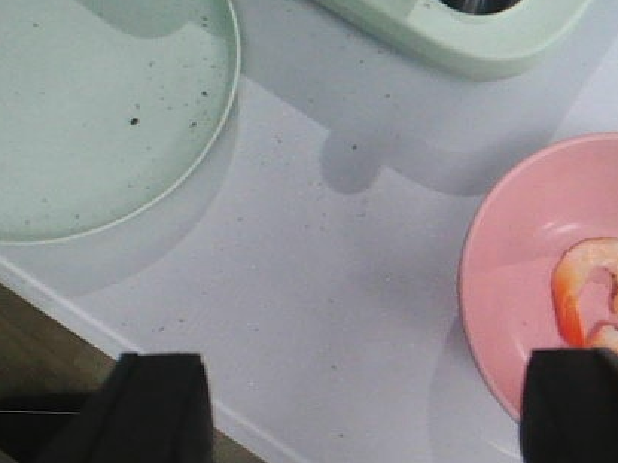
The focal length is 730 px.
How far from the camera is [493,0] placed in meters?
0.31

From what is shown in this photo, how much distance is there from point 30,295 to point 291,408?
5.20 inches

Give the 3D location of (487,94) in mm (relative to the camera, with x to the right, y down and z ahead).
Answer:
(91, -70, 367)

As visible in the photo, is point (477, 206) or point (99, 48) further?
point (99, 48)

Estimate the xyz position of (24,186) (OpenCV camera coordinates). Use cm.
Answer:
(-13.4, -2.1, 35.8)

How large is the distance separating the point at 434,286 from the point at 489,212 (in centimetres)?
6.4

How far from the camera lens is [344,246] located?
0.35 m

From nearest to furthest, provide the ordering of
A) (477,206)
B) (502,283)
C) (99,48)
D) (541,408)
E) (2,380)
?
(541,408)
(502,283)
(477,206)
(99,48)
(2,380)

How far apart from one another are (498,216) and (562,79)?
0.11m

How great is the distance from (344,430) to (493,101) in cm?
17.7

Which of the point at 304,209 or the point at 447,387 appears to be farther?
the point at 304,209

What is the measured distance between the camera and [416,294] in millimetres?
343

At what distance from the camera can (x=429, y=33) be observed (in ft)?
1.02

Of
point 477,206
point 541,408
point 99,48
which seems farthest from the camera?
point 99,48

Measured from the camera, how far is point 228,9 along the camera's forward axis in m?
0.36

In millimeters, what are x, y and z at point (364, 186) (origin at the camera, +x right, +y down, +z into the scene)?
(27, -22, 357)

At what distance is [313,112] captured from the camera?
0.37m

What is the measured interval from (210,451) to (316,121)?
26.8 centimetres

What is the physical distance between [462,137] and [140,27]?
0.17m

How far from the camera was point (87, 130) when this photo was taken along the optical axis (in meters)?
0.36

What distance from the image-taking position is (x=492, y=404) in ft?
1.08

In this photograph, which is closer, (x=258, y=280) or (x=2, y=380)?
(x=258, y=280)

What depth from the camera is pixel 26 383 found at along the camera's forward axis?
3.688 ft
